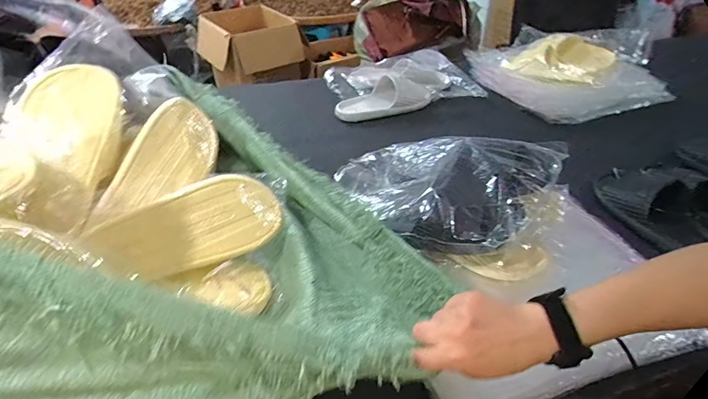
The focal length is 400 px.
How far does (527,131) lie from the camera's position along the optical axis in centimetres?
100.6

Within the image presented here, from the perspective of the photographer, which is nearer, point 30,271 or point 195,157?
point 30,271

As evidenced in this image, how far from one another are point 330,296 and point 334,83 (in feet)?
2.51

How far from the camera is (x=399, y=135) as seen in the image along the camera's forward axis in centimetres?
99.1

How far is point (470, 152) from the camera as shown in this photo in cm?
60.4

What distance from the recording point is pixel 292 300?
0.50 m

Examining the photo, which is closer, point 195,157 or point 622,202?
point 195,157

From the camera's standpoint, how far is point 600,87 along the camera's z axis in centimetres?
100.9

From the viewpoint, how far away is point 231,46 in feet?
7.21

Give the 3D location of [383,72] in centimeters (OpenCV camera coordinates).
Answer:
(7.9, -34.1, 106.3)

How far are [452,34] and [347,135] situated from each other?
1.28 m

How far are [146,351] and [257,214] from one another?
11.60 inches

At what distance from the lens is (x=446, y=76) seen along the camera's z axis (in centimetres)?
113.4

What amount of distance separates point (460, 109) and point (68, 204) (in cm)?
88.5

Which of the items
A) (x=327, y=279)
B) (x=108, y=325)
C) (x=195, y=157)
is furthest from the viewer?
(x=195, y=157)

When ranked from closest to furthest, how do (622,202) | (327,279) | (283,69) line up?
1. (327,279)
2. (622,202)
3. (283,69)

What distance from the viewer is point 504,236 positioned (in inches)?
19.57

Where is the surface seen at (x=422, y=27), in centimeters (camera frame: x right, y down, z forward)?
(34.8, -87.6, 202.5)

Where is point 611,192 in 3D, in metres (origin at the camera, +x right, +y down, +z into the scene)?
(0.467, -0.013, 0.719)

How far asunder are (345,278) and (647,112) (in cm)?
95.4

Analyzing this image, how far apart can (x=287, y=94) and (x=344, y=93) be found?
16.4cm

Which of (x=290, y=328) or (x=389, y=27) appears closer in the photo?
(x=290, y=328)

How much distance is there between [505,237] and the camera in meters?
0.50
